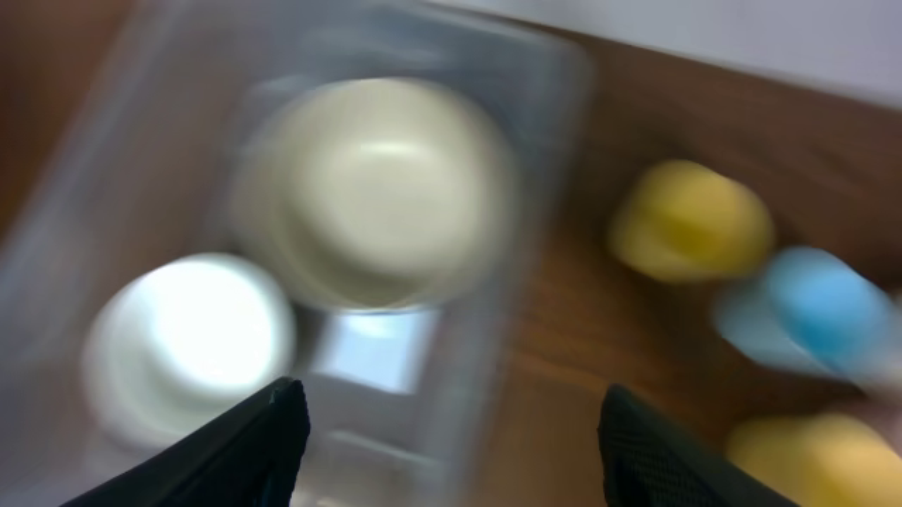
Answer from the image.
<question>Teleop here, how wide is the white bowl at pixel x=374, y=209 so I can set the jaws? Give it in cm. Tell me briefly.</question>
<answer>Maybe 25.2cm.</answer>
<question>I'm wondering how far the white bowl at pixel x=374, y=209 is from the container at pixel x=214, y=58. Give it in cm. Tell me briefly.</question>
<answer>About 23.0cm.</answer>
